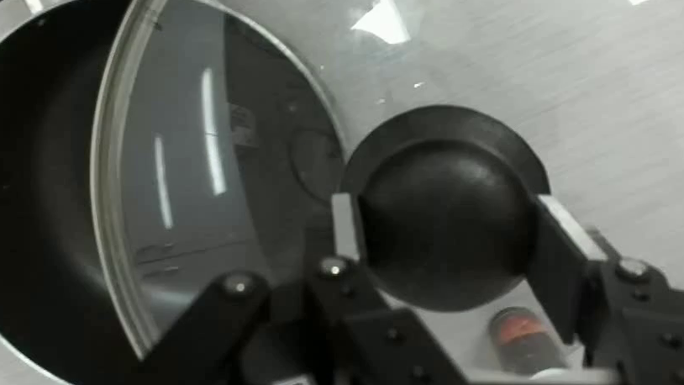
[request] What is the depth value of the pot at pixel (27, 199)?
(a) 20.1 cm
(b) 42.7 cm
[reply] (b)
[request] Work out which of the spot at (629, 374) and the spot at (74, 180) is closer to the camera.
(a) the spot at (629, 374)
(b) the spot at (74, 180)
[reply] (a)
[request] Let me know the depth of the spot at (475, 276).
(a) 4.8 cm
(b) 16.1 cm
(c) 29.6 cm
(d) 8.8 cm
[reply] (b)
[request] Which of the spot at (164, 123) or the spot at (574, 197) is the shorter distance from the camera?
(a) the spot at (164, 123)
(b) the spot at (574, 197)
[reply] (a)
